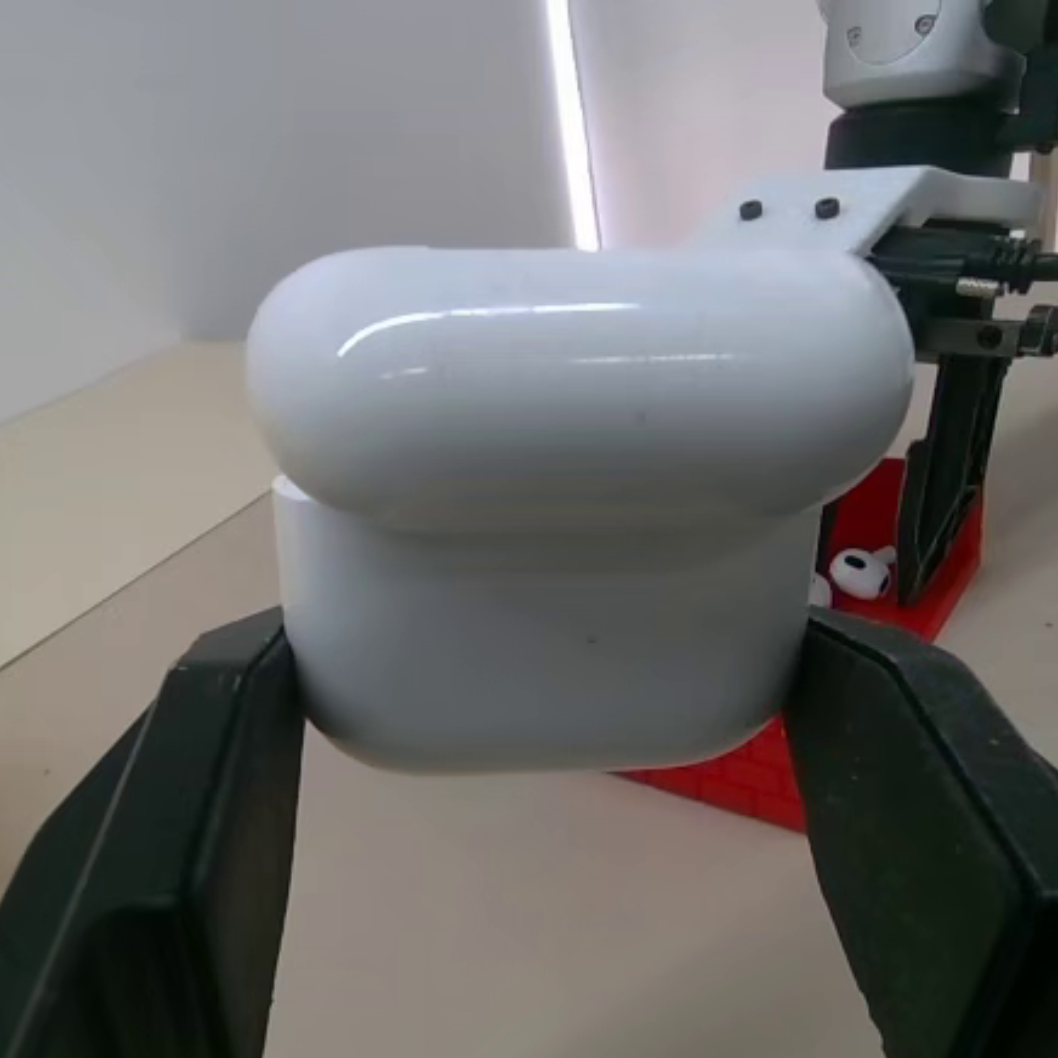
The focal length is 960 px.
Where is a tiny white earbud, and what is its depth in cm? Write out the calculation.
Pixel: (865, 576)
Endpoints: (831, 576), (889, 573)
Size in pixels = √((889 − 831)² + (576 − 573)²) = 58 px
Physical size ≈ 1.7 cm
Distance from the camera = focal length × physical size / size in pixels = 960 × 1.7 / 58 = 28.1 cm
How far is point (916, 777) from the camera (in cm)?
7.0
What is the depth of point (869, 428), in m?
0.071
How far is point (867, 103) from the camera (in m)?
0.248
